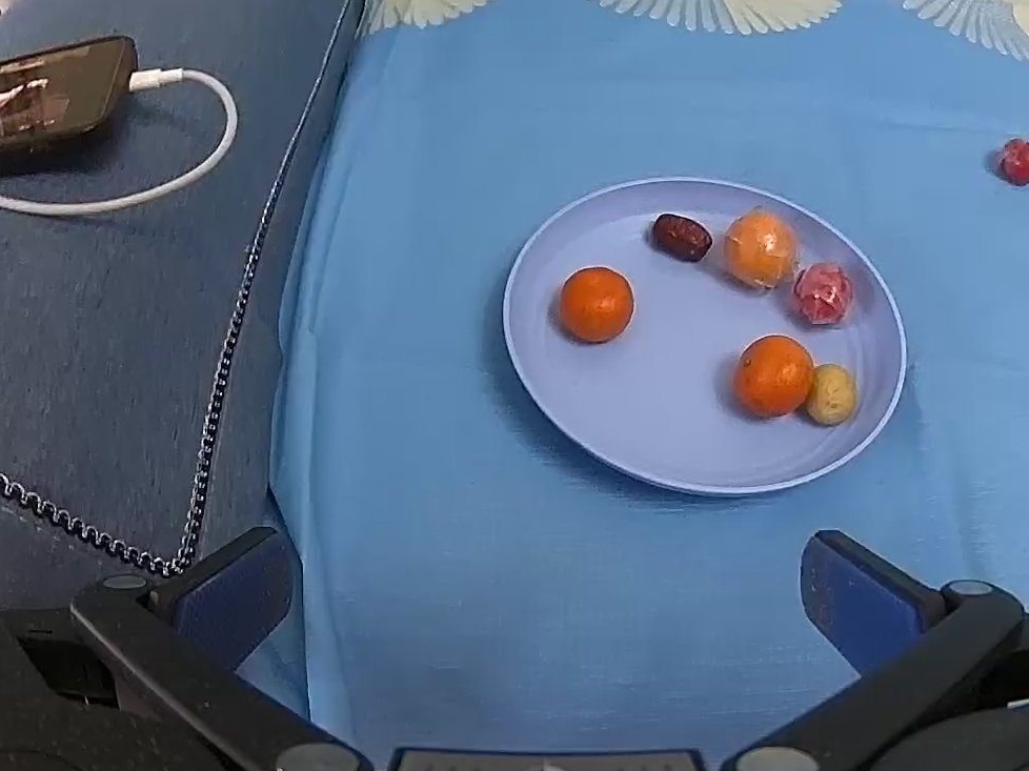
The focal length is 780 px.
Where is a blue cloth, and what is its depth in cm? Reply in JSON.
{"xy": [496, 591], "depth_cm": 30.5}
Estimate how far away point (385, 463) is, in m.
0.338
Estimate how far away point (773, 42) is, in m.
0.562
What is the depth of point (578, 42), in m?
0.562
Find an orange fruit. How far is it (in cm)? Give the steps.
Location: (775, 368)
Endpoints: (773, 335), (773, 417)
Apparent size = 417 - 335 = 82 px
Physical size ~ 3.7 cm
Distance = focal length * physical size / apparent size = 780 * 3.7 / 82 = 35.2 cm
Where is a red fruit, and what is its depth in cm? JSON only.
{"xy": [1022, 164], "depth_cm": 45.5}
